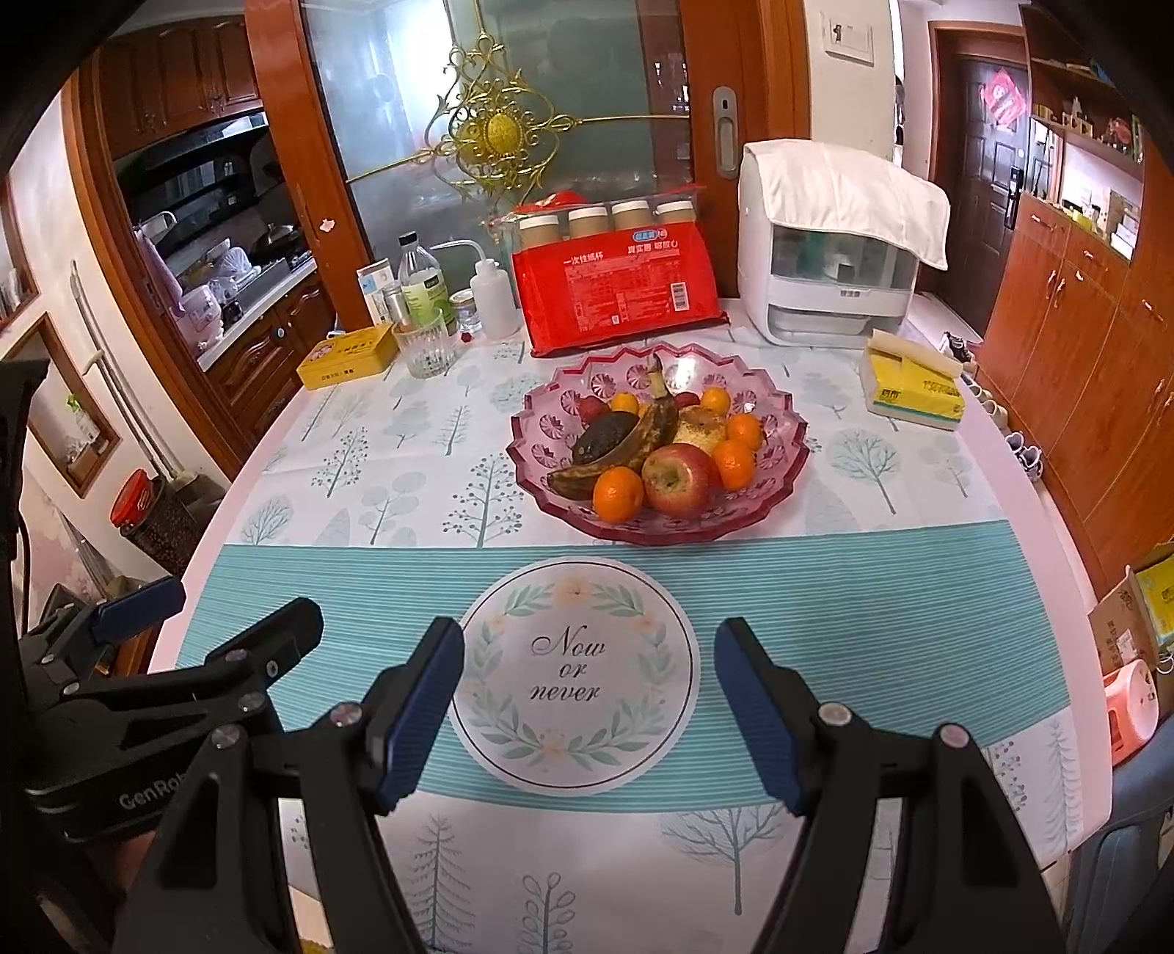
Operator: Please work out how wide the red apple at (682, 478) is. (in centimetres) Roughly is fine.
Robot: 6cm
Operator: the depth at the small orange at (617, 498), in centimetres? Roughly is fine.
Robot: 36cm
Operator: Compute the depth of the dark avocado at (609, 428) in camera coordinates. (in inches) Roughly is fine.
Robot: 17in
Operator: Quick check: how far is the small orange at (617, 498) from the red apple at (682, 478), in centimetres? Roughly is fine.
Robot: 6cm
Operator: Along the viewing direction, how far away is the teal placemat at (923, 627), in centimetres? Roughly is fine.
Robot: 30cm
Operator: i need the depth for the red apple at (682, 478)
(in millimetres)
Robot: 358mm
